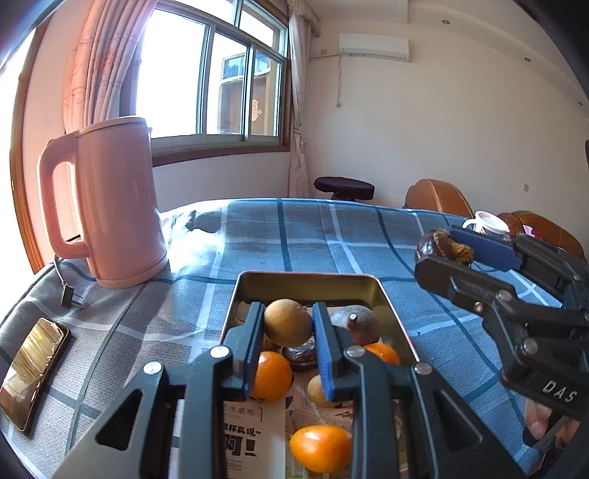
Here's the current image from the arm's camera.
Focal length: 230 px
- Depth reading at the spot at (346, 145)? Answer in cm.
- The spot at (346, 145) sits about 229 centimeters away.
- Give the depth of the spot at (419, 167) relative to the camera. Answer in cm.
- The depth is 203 centimeters.
- What depth would a depth sensor at the camera report for the spot at (238, 74)? Answer in cm.
- The spot at (238, 74) sits about 137 centimeters away.
- What is the distance between the camera and the spot at (419, 85)? Answer in cm.
- Depth: 162 centimeters.
- Estimate, in the real 3D scene, the distance from the spot at (419, 167) to the spot at (238, 74). Answer in cm.
- I get 202 centimeters.
- The spot at (346, 145) and the spot at (196, 283): distance? Answer in cm.
- approx 249 centimeters
- Along the viewing direction, how far away is the spot at (196, 283)? Answer in cm.
- The camera is 28 centimeters from the spot at (196, 283).
